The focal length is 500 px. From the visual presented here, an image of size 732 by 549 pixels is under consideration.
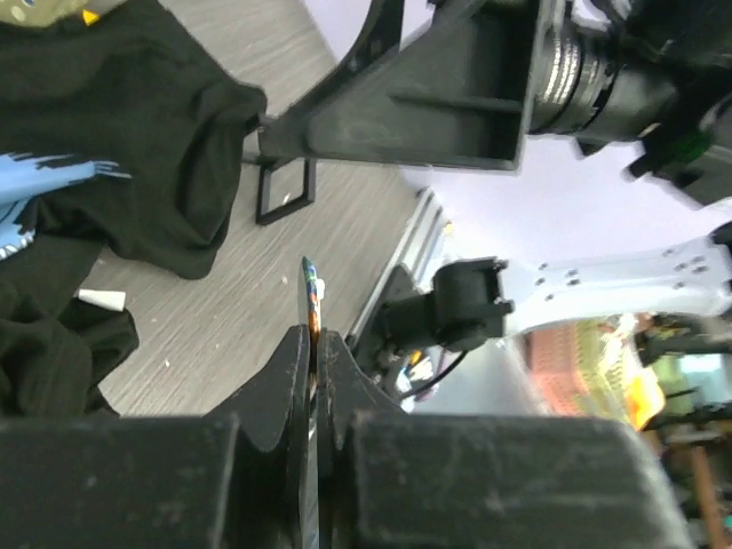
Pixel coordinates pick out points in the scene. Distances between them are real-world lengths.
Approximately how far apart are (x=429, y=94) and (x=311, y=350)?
0.112 meters

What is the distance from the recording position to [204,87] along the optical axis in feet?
1.456

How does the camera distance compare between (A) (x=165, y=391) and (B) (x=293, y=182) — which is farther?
(B) (x=293, y=182)

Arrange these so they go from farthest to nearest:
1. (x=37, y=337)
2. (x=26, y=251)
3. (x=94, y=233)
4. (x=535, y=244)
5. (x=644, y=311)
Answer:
1. (x=535, y=244)
2. (x=644, y=311)
3. (x=94, y=233)
4. (x=26, y=251)
5. (x=37, y=337)

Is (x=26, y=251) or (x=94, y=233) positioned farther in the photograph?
(x=94, y=233)

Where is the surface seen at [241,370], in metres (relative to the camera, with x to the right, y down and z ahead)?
(-0.105, 0.080, 0.408)

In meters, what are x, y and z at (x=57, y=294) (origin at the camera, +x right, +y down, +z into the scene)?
(-0.167, 0.011, 0.252)

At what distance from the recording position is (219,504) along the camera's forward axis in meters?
0.031

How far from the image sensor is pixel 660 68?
0.247m

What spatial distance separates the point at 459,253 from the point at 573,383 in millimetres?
318

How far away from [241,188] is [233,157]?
5.3 centimetres

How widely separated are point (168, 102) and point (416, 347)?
36.5cm

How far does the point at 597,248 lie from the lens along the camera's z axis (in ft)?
2.617

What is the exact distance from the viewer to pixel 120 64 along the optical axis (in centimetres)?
35.7

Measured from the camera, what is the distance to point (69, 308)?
26.2 cm

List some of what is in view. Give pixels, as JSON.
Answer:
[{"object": "brooch", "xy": [310, 292]}]

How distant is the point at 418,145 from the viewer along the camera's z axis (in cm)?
19.0

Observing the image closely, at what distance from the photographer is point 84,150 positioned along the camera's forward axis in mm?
307
